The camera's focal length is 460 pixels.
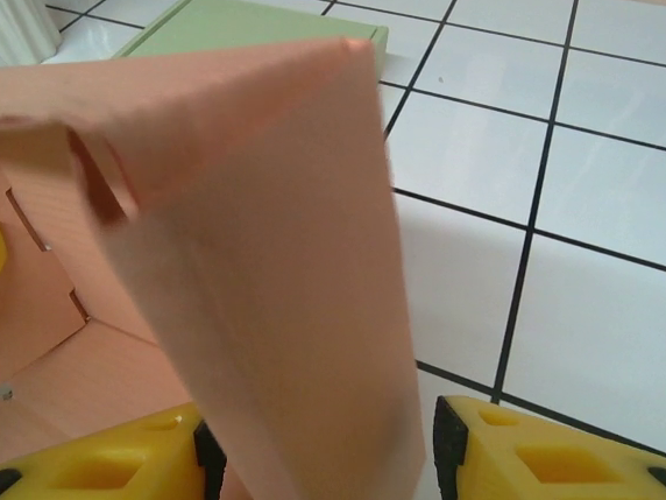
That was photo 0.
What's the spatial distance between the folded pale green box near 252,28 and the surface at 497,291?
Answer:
around 23.1 cm
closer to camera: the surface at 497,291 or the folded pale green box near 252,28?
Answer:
the surface at 497,291
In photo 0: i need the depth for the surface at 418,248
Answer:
around 25.1 cm
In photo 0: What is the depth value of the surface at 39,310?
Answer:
around 16.8 cm
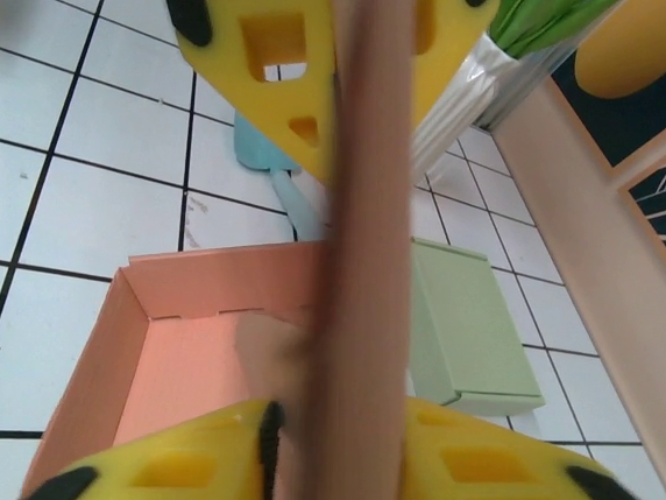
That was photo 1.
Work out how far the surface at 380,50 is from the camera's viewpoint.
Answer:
around 7.7 cm
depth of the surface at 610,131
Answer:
around 65.0 cm
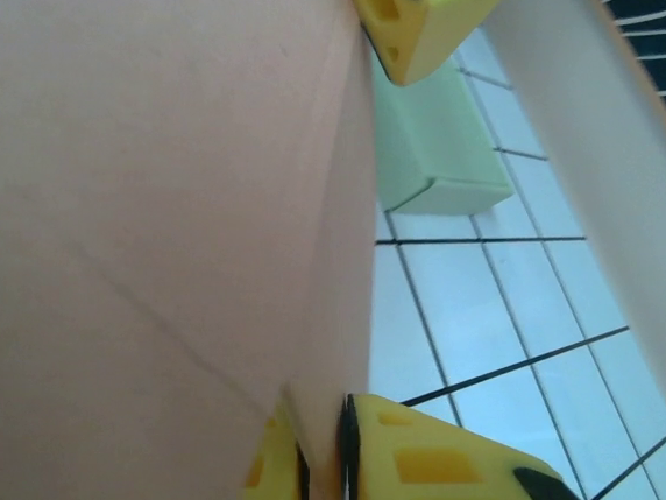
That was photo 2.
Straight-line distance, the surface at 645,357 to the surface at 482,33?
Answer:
around 42.0 cm
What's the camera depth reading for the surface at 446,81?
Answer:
around 36.8 cm
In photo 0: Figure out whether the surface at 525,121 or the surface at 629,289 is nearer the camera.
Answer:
the surface at 629,289
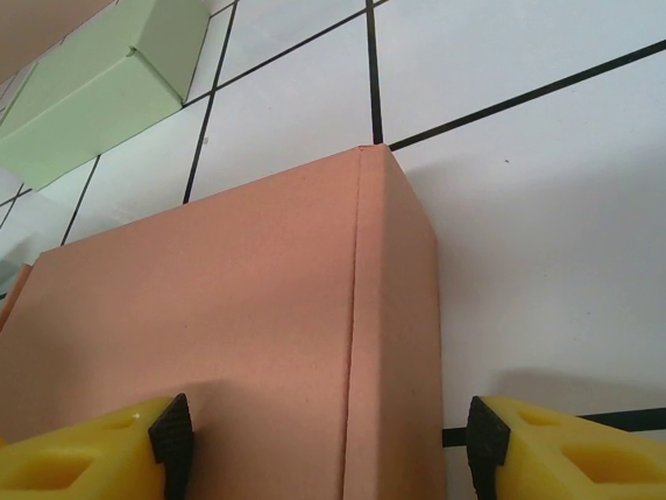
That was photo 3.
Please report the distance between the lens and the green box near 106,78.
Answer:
around 25.8 cm
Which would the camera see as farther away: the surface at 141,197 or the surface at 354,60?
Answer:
the surface at 141,197
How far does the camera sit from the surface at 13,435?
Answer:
around 12.8 cm
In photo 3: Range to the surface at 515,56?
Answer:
around 16.1 cm
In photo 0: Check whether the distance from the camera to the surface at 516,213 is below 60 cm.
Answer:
yes
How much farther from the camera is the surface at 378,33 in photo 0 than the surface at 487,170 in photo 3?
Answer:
16.2 cm
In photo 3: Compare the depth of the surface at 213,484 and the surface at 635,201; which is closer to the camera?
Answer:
the surface at 213,484
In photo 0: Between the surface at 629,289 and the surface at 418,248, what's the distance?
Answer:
around 10.7 cm
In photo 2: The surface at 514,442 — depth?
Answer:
around 29.8 cm
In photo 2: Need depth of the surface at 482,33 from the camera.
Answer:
around 58.7 cm
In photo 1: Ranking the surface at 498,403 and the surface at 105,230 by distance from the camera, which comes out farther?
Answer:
the surface at 498,403
